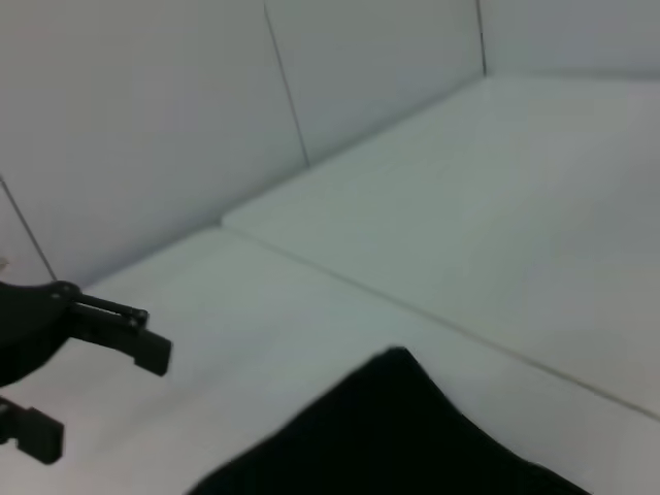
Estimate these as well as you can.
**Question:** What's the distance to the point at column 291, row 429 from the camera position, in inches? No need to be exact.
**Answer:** 18 inches

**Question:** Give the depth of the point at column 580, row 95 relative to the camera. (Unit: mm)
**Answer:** 925 millimetres

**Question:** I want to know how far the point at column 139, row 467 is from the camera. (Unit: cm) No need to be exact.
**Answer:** 47 centimetres

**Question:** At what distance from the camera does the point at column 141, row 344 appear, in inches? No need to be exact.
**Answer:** 16 inches

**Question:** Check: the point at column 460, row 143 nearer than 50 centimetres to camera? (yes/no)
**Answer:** no

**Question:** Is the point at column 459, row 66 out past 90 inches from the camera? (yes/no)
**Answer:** no

